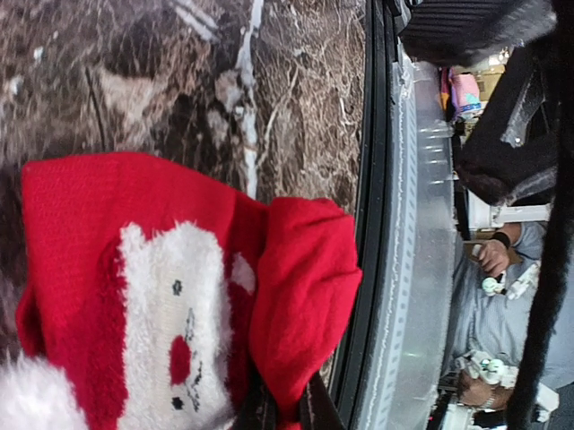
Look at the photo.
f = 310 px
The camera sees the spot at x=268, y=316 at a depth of 7.6 cm.
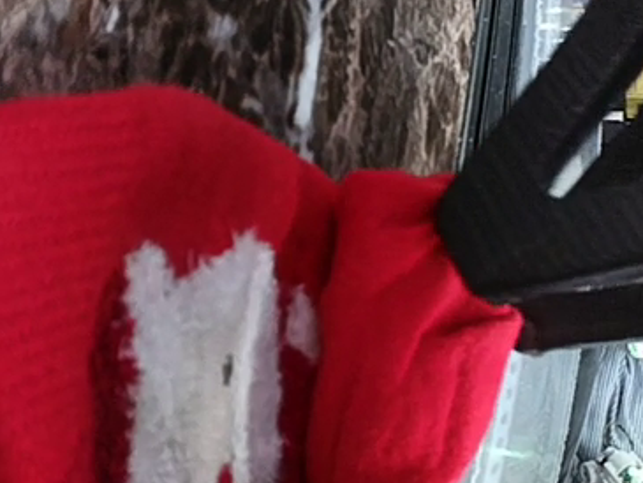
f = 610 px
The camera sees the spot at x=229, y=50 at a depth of 7.3 cm.
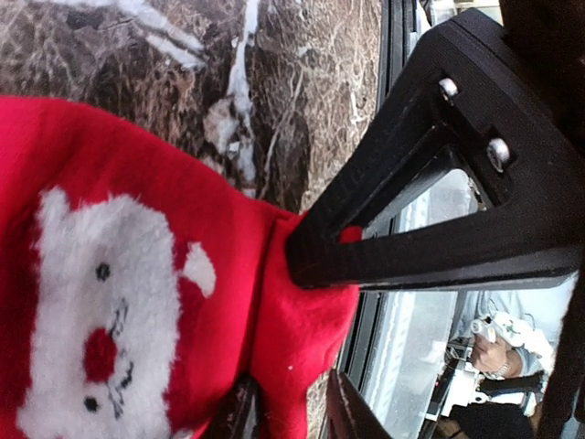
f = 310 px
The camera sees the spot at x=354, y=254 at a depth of 7.5 cm.
